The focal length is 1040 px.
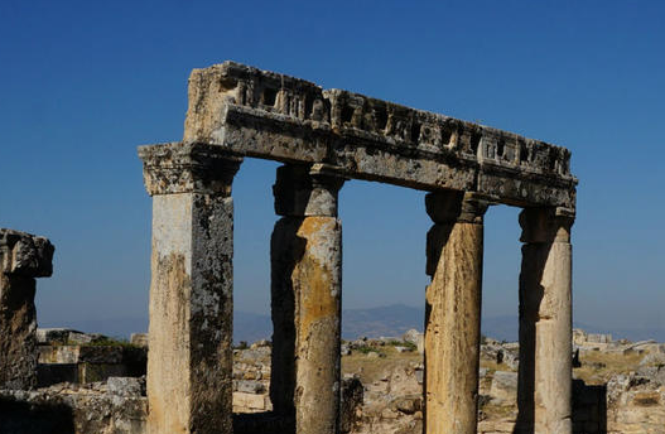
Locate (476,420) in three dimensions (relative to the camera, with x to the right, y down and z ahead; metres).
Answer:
(1.87, 2.65, 13.44)

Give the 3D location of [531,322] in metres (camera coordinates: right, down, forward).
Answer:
(2.96, 1.56, 15.35)

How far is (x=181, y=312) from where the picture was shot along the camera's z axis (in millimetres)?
10412

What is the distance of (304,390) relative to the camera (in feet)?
38.1

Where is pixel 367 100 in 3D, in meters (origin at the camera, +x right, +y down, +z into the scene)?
(0.42, -1.36, 12.28)

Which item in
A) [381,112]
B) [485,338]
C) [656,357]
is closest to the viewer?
[381,112]

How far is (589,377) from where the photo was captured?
29.8 metres

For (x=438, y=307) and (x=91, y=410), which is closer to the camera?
(x=91, y=410)

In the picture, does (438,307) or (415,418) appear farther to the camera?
(415,418)

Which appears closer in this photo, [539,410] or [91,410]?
[91,410]

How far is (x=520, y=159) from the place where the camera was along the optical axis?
14.6 metres

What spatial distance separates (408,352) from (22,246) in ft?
82.0

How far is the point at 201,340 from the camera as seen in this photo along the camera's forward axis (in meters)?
10.5

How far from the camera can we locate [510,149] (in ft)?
47.4

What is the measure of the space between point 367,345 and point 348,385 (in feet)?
75.0

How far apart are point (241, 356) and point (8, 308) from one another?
12132mm

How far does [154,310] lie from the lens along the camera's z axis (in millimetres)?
10618

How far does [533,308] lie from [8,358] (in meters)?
7.34

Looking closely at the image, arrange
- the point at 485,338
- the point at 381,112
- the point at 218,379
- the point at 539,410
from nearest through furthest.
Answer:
the point at 218,379 < the point at 381,112 < the point at 539,410 < the point at 485,338

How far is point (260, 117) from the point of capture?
1097 centimetres

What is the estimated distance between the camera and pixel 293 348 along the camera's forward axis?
38.8 feet

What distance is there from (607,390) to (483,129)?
18.4ft

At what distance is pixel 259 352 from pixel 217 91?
56.5 feet
